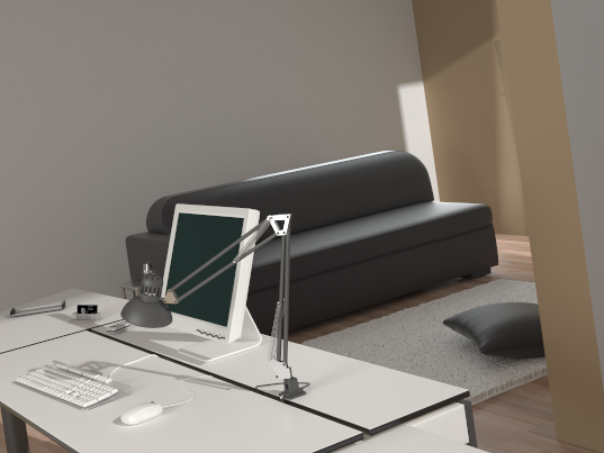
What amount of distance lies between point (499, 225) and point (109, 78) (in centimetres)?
330

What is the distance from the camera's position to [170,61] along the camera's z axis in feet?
22.9

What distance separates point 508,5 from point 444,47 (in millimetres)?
4528

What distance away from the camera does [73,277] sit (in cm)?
668

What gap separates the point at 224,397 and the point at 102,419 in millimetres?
310

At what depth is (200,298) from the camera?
2.99 meters

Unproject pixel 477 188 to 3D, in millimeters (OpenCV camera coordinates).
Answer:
(1417, -315, 8074)

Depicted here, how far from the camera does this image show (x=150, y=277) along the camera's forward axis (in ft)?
8.68

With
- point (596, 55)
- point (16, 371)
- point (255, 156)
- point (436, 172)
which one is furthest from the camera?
point (436, 172)

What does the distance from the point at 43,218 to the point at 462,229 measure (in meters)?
2.74

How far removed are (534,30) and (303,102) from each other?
4248 millimetres

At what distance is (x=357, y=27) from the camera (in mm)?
7912

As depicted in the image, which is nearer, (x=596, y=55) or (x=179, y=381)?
(x=179, y=381)

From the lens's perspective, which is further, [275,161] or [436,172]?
[436,172]

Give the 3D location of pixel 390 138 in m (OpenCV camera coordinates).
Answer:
(0.73, -0.72, 8.15)

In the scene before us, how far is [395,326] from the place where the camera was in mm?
5587

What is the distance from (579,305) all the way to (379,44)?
4.78 m

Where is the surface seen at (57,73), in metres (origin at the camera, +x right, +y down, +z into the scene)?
(-1.64, -1.02, 6.53)

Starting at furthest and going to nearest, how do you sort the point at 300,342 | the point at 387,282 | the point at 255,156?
the point at 255,156, the point at 387,282, the point at 300,342

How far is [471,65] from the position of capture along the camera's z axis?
781cm

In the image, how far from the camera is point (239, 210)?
2883 millimetres

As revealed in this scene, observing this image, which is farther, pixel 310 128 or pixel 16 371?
pixel 310 128

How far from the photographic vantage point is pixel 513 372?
14.9 ft
